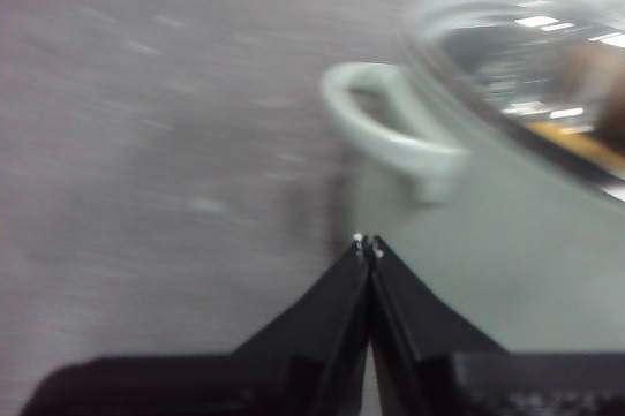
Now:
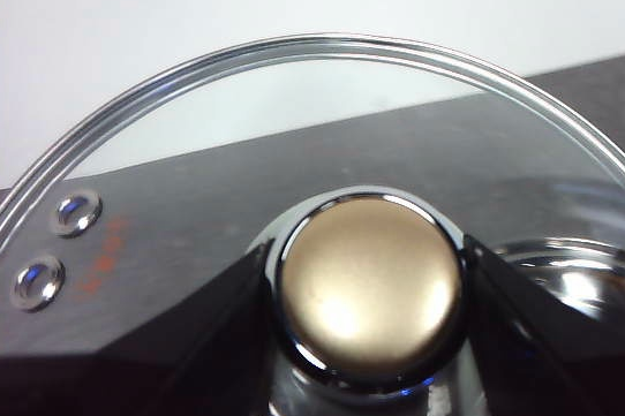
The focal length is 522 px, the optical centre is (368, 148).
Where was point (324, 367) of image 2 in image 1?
moved
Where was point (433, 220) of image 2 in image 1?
moved
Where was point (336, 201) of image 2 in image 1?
moved
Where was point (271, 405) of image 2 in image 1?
moved
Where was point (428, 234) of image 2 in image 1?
moved
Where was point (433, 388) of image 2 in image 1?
moved
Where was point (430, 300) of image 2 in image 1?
moved
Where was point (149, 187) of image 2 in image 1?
out of view
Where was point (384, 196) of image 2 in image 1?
moved
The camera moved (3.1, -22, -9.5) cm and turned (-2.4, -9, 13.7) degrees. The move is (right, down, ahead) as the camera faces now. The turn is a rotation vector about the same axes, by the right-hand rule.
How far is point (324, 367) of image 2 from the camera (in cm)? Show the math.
In image 1: it moved, so can't triangulate
Estimated depth ≈ 9.6 cm
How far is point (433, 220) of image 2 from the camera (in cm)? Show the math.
In image 1: it moved, so can't triangulate
Estimated depth ≈ 11.4 cm
